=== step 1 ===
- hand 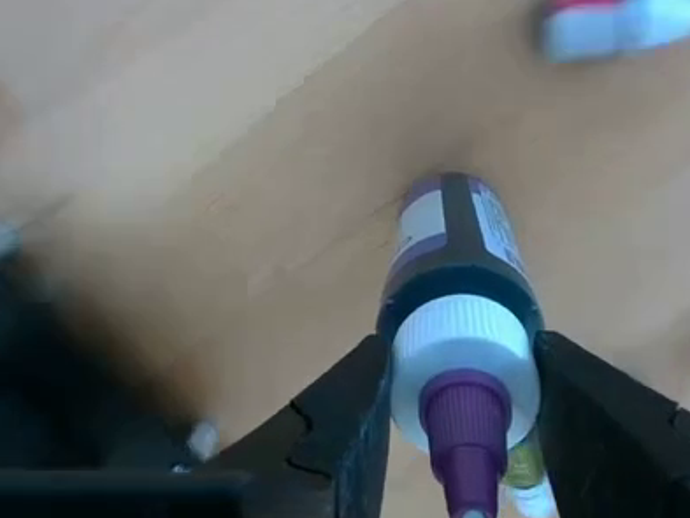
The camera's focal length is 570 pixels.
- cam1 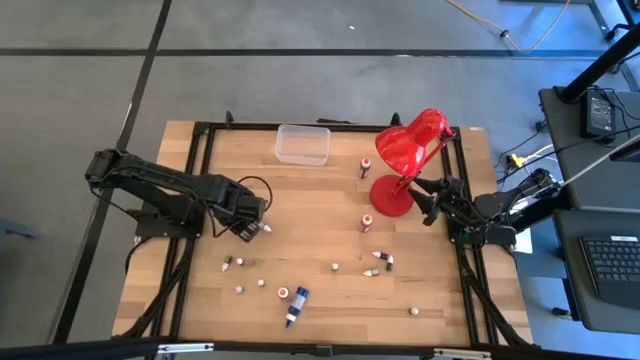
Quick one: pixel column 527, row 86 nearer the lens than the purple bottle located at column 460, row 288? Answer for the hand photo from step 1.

No

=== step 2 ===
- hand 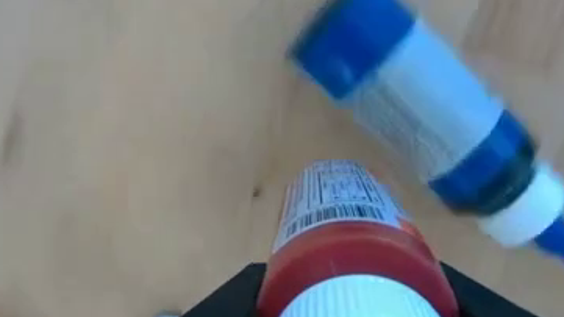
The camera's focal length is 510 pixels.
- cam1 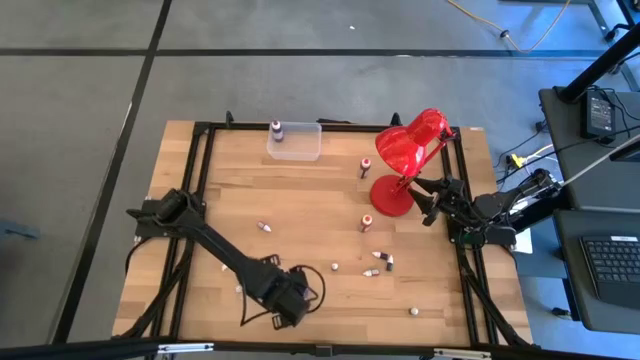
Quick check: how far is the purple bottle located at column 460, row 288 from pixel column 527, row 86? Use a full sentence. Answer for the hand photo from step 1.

The vector from the purple bottle located at column 460, row 288 to pixel column 527, row 86 has a length of 0.096m.

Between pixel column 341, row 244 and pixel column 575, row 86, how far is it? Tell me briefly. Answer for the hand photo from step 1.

Pixel column 575, row 86 and pixel column 341, row 244 are 0.091m apart.

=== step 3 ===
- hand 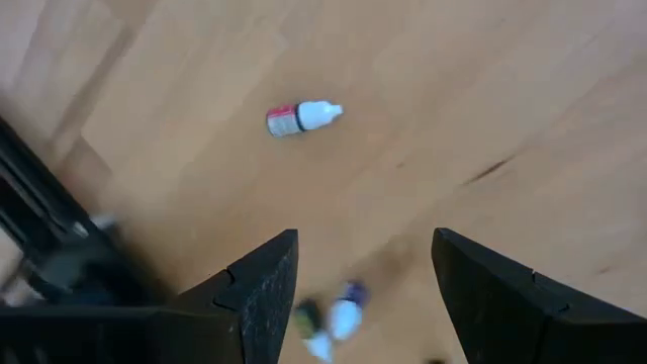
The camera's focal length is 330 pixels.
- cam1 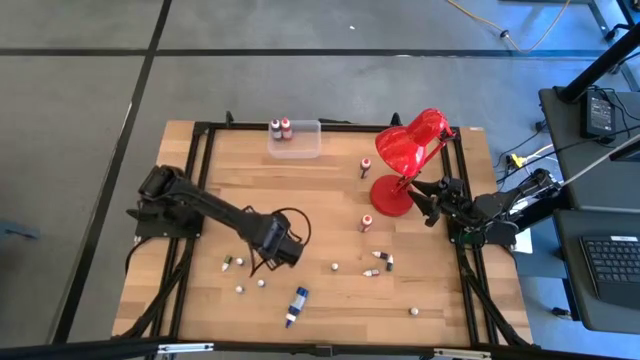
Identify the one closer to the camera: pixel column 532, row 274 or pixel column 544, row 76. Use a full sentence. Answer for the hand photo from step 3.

Between pixel column 532, row 274 and pixel column 544, row 76, the one more in the foreground is pixel column 532, row 274.

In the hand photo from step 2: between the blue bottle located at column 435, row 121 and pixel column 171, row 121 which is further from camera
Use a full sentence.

Looking at the blue bottle located at column 435, row 121 and pixel column 171, row 121, the one further back is pixel column 171, row 121.

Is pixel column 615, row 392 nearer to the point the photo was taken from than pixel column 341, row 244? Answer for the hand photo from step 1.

Yes

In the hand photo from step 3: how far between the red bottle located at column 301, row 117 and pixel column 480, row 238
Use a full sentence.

The actual distance between the red bottle located at column 301, row 117 and pixel column 480, row 238 is close to 0.137m.

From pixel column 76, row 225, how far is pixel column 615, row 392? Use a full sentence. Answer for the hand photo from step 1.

Going straight from pixel column 76, row 225 to pixel column 615, row 392 covers 0.186m.

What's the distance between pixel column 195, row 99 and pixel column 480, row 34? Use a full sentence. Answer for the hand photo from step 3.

The distance separating pixel column 195, row 99 and pixel column 480, row 34 is roughly 0.193m.

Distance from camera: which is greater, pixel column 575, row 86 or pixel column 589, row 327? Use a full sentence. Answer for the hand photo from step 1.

Of pixel column 575, row 86 and pixel column 589, row 327, the one farther from the camera is pixel column 589, row 327.

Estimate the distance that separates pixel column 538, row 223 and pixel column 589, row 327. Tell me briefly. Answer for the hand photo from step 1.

Pixel column 538, row 223 and pixel column 589, row 327 are 0.045m apart.

